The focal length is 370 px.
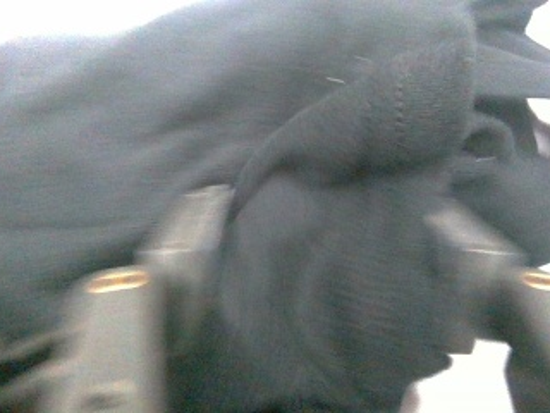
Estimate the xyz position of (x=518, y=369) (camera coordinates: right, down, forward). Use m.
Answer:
(0.041, 0.027, 0.061)

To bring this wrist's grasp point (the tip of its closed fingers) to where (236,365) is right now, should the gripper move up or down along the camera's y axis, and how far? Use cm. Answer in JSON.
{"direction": "down", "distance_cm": 2.5}

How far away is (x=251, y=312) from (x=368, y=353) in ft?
0.081

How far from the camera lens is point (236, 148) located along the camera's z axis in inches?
3.84

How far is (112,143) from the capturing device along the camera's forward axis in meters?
0.098

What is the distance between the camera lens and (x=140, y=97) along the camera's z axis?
0.104 metres

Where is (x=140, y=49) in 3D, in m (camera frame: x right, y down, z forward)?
(-0.042, -0.049, 0.116)

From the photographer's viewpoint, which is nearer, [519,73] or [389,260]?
[389,260]

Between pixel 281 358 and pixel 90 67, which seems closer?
pixel 281 358

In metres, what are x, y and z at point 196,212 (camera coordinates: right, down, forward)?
(-0.017, 0.001, 0.084)

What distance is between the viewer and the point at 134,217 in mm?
90

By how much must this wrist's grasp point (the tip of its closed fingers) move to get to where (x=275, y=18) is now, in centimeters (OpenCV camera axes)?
(-1.0, -6.6, 0.5)

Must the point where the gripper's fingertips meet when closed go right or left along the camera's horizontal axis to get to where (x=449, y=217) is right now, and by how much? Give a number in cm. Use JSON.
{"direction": "right", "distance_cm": 2.8}

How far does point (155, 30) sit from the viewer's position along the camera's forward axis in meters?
0.121

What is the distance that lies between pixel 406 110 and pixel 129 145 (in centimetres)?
6.9

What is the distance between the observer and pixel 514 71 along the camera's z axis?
0.104 metres

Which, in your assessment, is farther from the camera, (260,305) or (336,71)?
(336,71)

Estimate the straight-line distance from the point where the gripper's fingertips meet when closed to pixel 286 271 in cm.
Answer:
3.3

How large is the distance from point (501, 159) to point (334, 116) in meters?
0.045

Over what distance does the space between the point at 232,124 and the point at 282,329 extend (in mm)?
54

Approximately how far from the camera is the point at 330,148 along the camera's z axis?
0.287ft

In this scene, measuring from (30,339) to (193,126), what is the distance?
63 millimetres

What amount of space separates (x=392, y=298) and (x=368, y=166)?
3.1 cm

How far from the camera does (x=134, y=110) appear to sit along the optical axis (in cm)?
10.2

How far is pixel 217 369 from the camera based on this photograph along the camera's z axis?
7.4 centimetres
